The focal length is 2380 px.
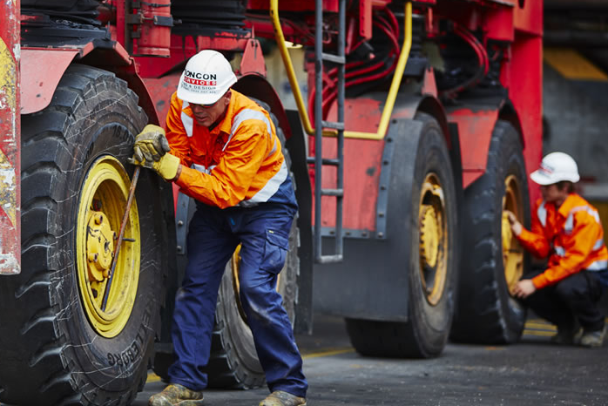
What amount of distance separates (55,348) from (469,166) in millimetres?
7952

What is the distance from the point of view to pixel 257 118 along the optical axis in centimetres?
1011

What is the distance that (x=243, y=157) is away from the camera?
9.93m

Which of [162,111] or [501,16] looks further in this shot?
[501,16]

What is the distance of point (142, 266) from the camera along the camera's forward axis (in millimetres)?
9791

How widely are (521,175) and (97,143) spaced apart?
28.8 feet

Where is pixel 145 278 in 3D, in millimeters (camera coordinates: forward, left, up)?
(9819, 652, -311)

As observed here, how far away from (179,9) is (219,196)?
154 centimetres

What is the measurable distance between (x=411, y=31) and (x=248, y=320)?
4.35 metres

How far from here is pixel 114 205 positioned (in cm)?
952

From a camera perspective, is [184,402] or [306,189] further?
[306,189]

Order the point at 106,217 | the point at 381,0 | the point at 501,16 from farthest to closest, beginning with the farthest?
the point at 501,16
the point at 381,0
the point at 106,217

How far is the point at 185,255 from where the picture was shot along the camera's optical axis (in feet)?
35.1

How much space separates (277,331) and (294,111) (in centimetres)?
213

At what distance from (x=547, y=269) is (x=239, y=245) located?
5.77 m

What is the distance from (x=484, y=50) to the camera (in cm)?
1654

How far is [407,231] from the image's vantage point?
1385cm

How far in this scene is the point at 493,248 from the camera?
16081 mm

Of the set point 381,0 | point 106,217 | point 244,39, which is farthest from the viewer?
point 381,0

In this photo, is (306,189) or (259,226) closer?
(259,226)

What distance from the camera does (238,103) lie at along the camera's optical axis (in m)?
10.2

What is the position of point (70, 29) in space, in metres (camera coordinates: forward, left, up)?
(9.04, 0.89, 0.66)

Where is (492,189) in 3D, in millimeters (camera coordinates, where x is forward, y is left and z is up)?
(16165, -1279, 92)
